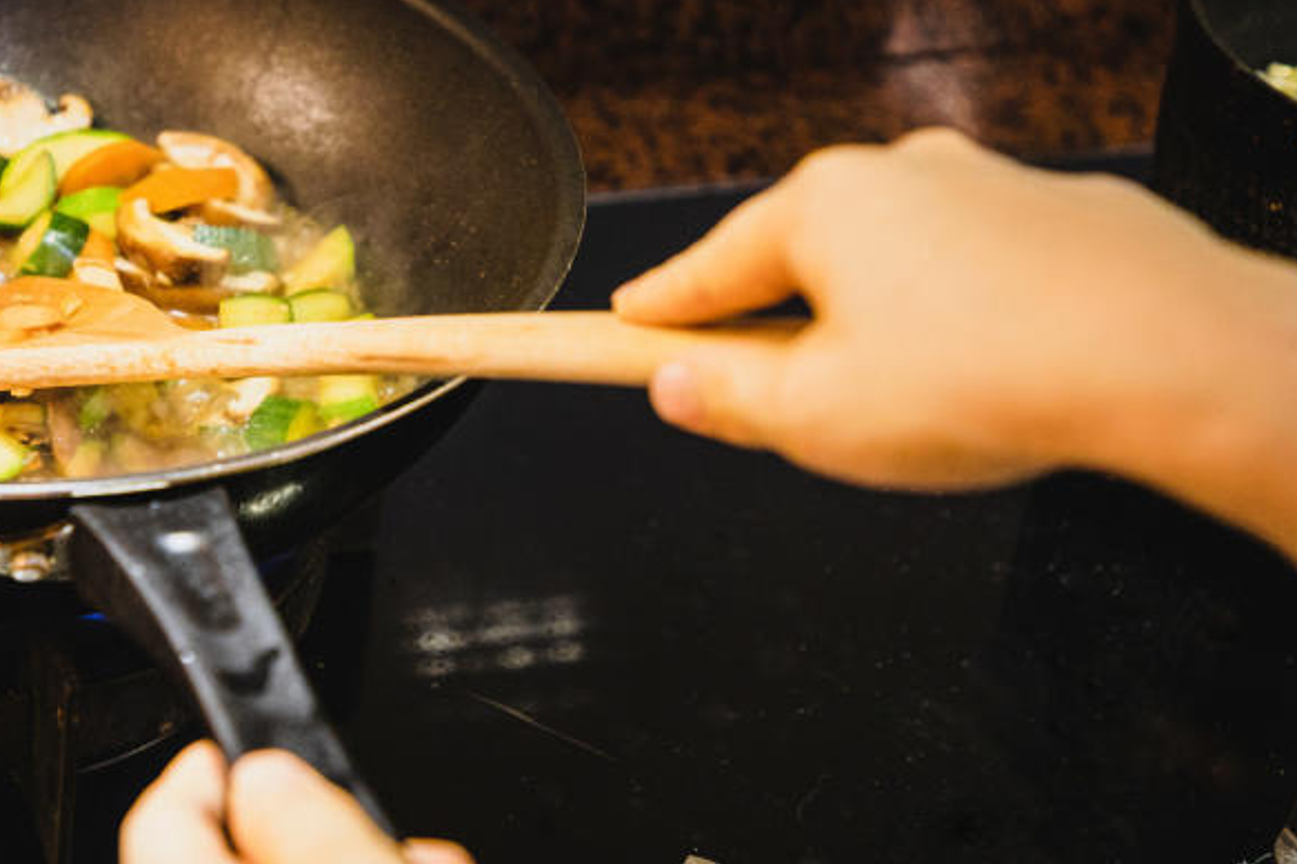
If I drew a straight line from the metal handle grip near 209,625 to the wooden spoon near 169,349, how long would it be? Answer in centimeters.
roughly 10.0 cm
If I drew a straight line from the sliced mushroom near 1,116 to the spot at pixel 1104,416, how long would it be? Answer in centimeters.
roughly 41.3 cm
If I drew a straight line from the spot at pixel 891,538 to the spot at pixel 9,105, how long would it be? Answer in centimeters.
roughly 27.5 cm
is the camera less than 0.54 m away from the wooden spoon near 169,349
no
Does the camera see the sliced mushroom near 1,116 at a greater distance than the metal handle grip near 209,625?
yes
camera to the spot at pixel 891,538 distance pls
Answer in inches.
roughly 33.1 in
